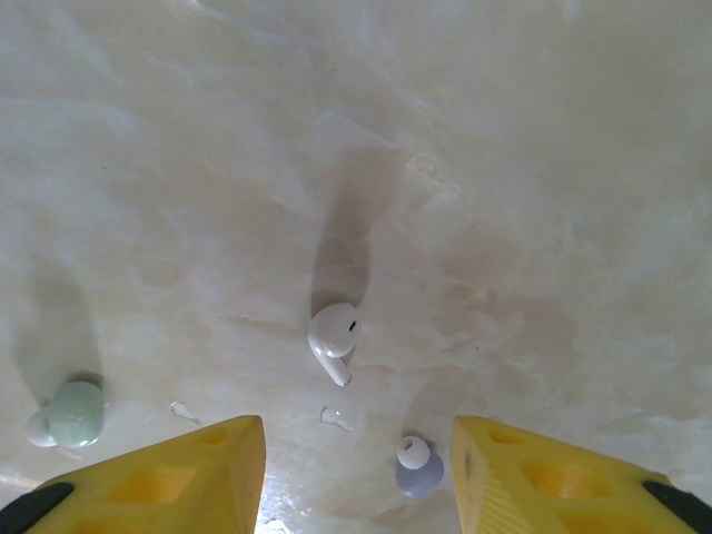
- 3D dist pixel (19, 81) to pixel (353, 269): 9.0 centimetres
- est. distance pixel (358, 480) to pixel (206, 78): 16.2 centimetres
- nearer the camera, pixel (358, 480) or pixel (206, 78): pixel (206, 78)
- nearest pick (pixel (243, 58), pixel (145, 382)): pixel (243, 58)
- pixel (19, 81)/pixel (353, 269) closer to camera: pixel (19, 81)
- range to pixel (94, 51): 9.2 centimetres
